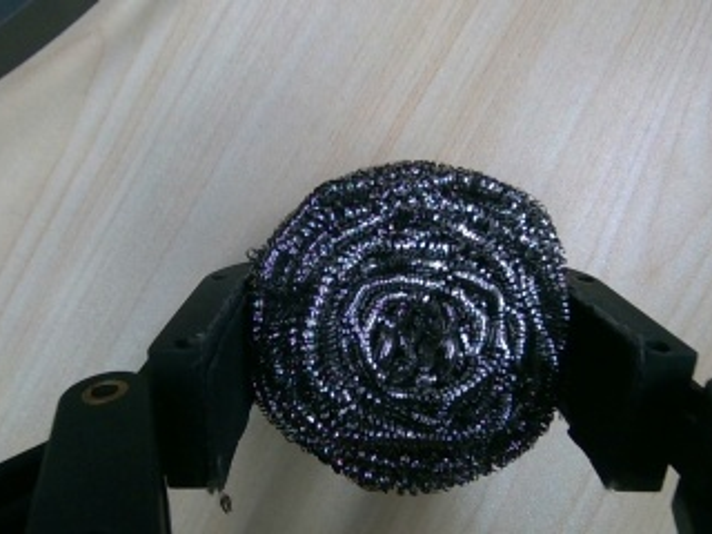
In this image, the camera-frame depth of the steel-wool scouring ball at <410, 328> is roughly 8.2 cm.
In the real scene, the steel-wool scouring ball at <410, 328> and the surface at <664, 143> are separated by 10.6 cm, point to point.
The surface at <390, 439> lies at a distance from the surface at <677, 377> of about 4.5 cm.
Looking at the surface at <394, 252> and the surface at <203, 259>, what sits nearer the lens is the surface at <394, 252>.
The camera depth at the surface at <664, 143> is 13.7 cm.
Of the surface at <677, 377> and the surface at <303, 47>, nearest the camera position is the surface at <677, 377>.
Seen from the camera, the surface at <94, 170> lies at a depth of 13.1 cm.
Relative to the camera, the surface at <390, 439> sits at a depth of 8.2 cm.
